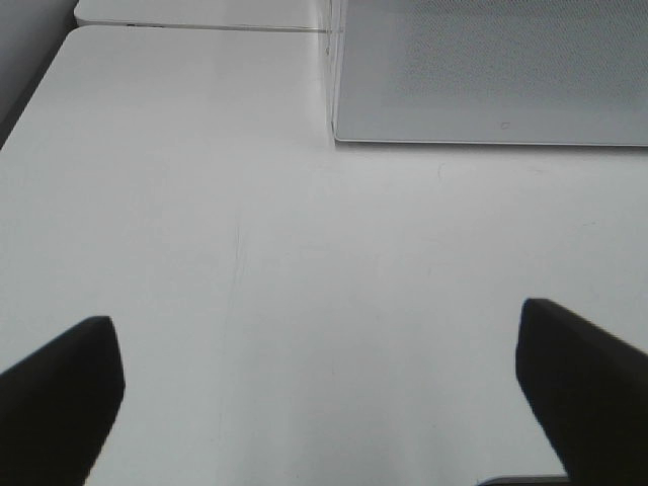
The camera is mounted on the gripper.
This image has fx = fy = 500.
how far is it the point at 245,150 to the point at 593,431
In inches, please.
18.8
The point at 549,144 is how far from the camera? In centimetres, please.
54.1
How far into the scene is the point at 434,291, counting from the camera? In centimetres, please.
42.7
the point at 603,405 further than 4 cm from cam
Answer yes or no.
Yes.
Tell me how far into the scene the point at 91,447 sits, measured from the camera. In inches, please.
4.2
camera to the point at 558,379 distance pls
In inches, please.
4.1
